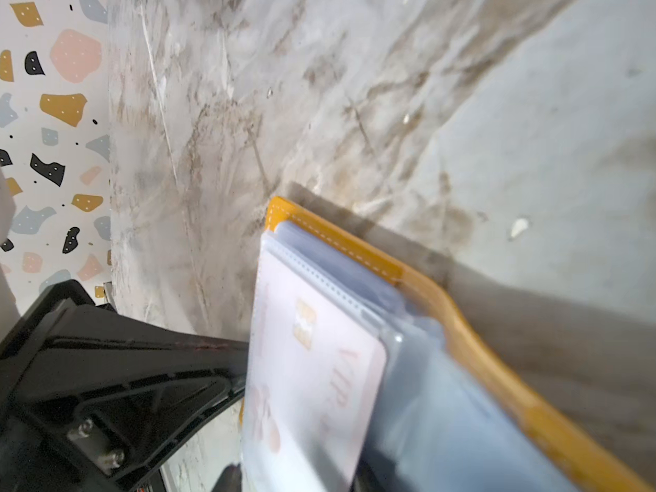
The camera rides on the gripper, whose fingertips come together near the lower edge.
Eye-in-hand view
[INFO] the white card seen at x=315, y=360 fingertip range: 3.2 cm
